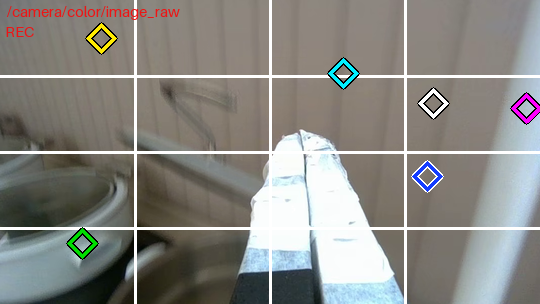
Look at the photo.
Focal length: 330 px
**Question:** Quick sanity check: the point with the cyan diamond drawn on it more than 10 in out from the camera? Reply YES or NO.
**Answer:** YES.

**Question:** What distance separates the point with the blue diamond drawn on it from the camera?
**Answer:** Roughly 17.3 in.

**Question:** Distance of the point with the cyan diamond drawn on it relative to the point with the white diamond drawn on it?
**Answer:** Roughly 5.0 in.

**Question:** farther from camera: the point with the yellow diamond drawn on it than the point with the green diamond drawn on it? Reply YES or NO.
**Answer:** YES.

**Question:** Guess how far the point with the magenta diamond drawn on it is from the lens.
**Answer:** Roughly 13.9 in.

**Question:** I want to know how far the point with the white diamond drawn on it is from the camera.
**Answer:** Roughly 16.2 in.

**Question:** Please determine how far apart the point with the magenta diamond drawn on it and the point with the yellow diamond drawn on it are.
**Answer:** Roughly 32.7 in.

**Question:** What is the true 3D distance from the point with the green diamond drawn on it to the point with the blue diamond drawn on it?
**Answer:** Roughly 22.9 in.

